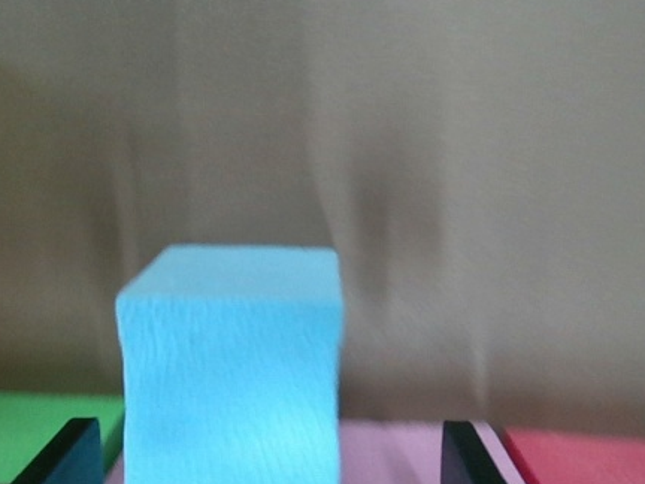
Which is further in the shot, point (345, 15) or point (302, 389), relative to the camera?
point (345, 15)

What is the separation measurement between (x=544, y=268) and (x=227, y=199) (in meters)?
0.114

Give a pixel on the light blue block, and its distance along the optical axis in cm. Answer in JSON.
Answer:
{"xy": [232, 378], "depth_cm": 14.6}

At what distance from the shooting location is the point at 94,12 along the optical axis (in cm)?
18.9

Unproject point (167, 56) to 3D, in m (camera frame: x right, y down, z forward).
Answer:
(-0.052, -0.062, 0.192)

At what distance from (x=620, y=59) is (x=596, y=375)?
112 mm

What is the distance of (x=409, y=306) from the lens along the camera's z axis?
8.22 inches

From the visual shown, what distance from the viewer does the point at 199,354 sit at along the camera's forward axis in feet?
0.474

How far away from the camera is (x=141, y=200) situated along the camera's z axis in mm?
201

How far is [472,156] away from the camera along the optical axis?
199 mm

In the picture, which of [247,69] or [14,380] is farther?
[14,380]

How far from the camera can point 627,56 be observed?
0.193m

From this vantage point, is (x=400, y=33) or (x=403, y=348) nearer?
(x=400, y=33)

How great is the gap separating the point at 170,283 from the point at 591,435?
16.7cm

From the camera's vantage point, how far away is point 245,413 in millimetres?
148

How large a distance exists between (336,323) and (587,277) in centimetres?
11.0

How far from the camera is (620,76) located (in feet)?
0.636

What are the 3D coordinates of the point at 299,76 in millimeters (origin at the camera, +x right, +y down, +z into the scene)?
(-8, -55, 193)
